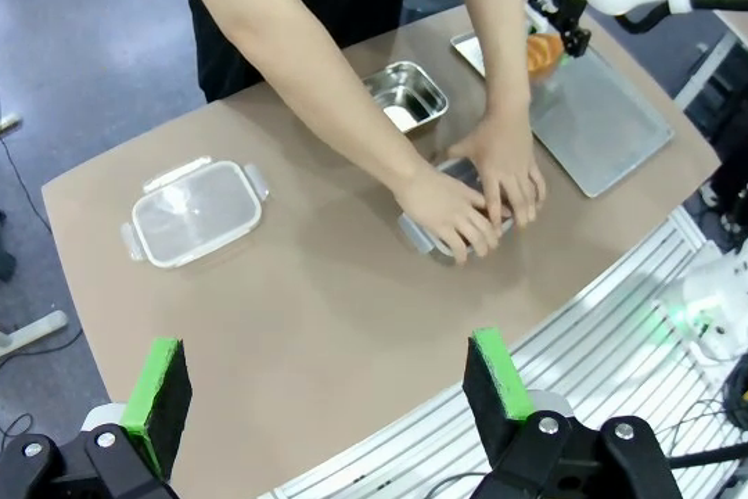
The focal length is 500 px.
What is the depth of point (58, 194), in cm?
76.9
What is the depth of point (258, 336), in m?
0.67
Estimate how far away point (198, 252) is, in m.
0.72
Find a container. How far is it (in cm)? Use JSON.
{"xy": [200, 207], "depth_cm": 75.8}
